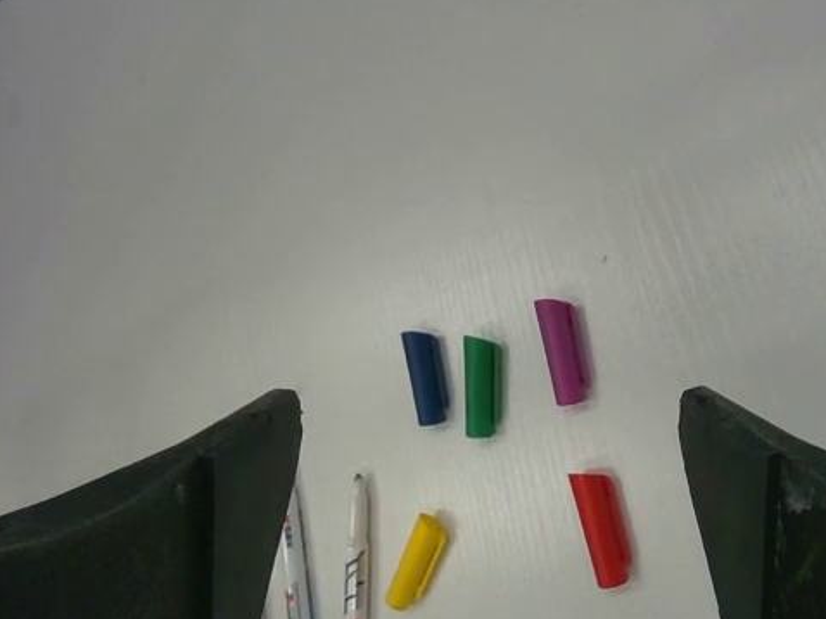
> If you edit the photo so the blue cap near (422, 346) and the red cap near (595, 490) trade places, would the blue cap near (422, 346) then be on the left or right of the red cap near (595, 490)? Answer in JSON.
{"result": "right"}
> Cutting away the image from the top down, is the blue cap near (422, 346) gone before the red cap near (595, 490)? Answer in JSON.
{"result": "yes"}
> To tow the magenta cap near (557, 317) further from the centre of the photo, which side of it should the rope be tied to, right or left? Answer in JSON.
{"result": "right"}
